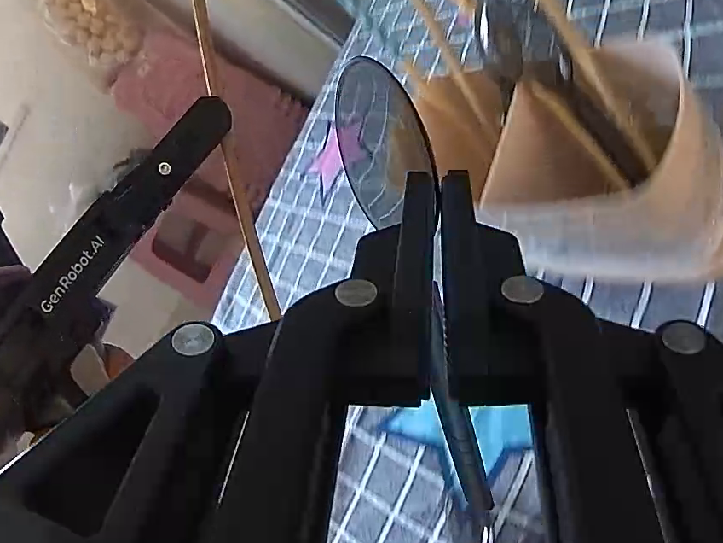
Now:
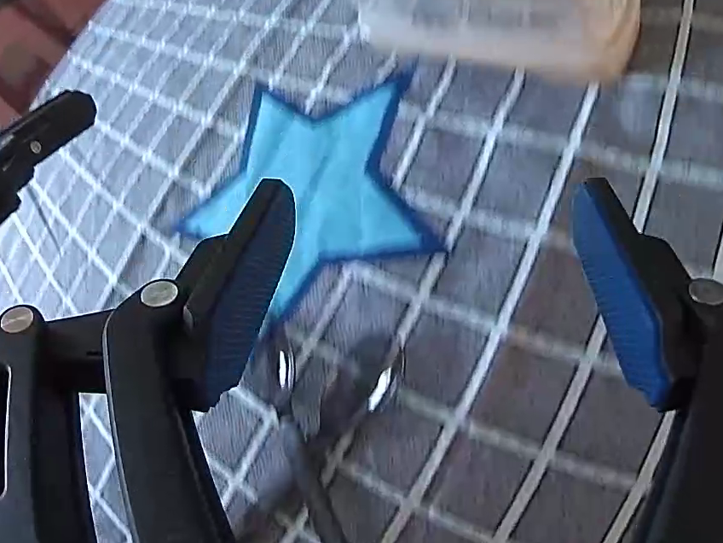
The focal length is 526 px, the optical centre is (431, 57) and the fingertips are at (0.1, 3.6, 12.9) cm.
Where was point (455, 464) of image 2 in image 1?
out of view
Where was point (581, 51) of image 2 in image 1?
[695, 266]
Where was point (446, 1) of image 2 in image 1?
[579, 237]
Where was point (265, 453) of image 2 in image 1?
out of view
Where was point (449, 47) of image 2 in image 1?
[587, 270]
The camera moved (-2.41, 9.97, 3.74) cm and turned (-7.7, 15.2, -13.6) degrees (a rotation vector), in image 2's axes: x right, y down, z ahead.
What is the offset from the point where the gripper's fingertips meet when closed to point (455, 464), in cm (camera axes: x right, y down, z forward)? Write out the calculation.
In image 1: out of view, so can't triangulate
Depth by eye ≈ 16.0 cm
Right of the camera ≈ 1.0 cm
Down from the camera ≈ 15.9 cm
Offset = (right, down, depth) − fingertips = (1.0, 15.9, 16.0) − (0.1, 3.6, 12.9) = (0.9, 12.3, 3.1) cm
Would closing now pinch that exact spot? no
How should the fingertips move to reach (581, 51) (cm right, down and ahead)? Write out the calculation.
In image 1: (695, 266)
Lens distortion: too large to triangulate
Depth by eye ≈ 23.5 cm
Right of the camera ≈ 6.9 cm
Down from the camera ≈ -0.3 cm
Offset = (right, down, depth) − fingertips = (6.9, -0.3, 23.5) − (0.1, 3.6, 12.9) = (6.8, -3.9, 10.6) cm
Would closing now pinch that exact spot? no
